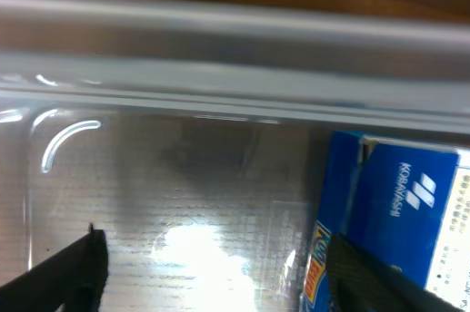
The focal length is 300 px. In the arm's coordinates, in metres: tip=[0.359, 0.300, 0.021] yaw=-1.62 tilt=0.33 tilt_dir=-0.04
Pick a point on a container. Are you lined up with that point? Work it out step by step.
Container: pixel (135, 116)
Where the gripper would land: (216, 220)
Error right in the image ≈ -0.034 m
Error up in the image ≈ 0.044 m
Image right, in the arm's axes = (cos(yaw), sin(yaw)) = (cos(-1.62), sin(-1.62)) = (-0.049, -0.999)
Image up, in the arm's axes = (-sin(yaw), cos(yaw)) = (0.999, -0.049)
Move = error right * image right + error up * image up = -0.034 * (-0.049, -0.999) + 0.044 * (0.999, -0.049) = (0.046, 0.032) m
Target = tip + move = (0.359, 0.300) + (0.046, 0.032) = (0.405, 0.332) m
Length of the move = sqrt(0.046^2 + 0.032^2) = 0.056 m
Lined up (within 0.02 m)? 0.056 >= 0.02, so no
